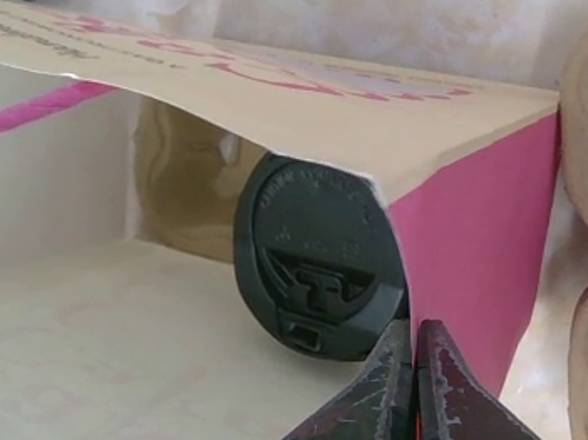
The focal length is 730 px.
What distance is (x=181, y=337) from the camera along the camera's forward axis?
305 millimetres

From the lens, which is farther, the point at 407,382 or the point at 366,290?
the point at 366,290

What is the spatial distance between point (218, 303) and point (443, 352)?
0.761 feet

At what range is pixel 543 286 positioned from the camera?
0.368m

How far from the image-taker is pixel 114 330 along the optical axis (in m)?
0.301

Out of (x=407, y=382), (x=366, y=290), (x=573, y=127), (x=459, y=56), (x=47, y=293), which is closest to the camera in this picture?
(x=407, y=382)

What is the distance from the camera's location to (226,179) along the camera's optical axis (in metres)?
0.404

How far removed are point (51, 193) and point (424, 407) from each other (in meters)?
0.282

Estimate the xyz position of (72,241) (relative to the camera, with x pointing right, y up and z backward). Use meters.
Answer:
(-0.101, -0.010, -0.366)

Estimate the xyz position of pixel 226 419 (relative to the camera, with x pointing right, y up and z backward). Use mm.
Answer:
(-21, -67, -252)

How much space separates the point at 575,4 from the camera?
1.163ft

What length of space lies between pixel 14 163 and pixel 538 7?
257 millimetres

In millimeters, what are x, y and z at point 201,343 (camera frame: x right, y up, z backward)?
(-35, -49, -300)

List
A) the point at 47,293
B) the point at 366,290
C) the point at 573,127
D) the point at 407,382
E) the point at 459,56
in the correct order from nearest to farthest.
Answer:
the point at 407,382
the point at 366,290
the point at 573,127
the point at 47,293
the point at 459,56

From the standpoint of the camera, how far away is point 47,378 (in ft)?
0.861

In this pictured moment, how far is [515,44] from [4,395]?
28.0 cm

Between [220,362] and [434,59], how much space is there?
200 millimetres

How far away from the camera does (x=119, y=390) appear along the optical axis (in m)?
0.262

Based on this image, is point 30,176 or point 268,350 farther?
point 30,176

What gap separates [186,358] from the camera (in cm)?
28.7

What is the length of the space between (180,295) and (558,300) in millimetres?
191

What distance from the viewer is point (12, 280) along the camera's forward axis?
32.4 cm

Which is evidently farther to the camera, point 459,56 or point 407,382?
point 459,56
